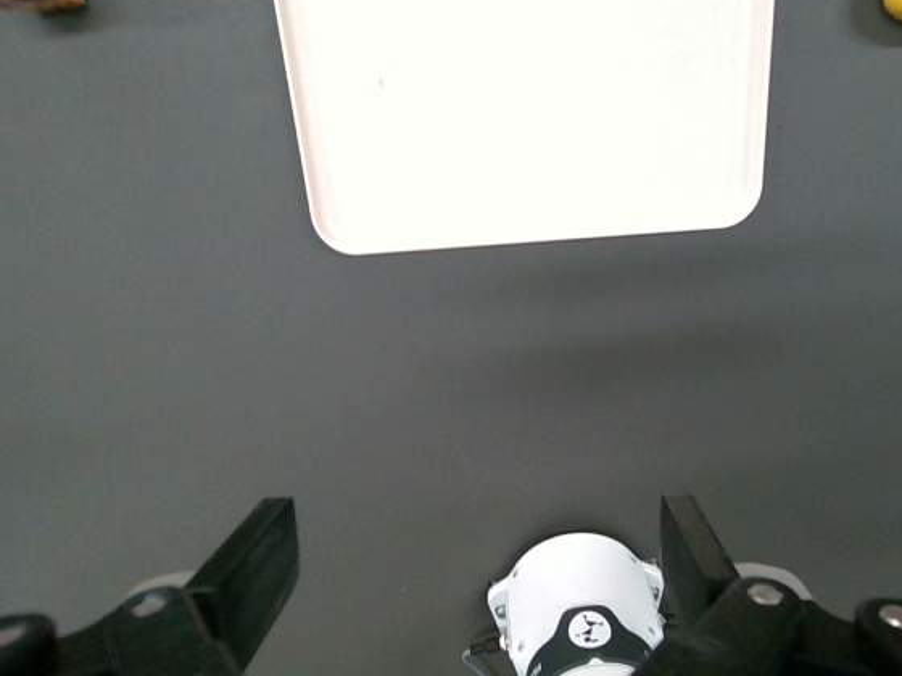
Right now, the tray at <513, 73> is 40.8 cm from the gripper tips.
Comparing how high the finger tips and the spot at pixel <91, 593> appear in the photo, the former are higher.
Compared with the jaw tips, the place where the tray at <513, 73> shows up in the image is higher.
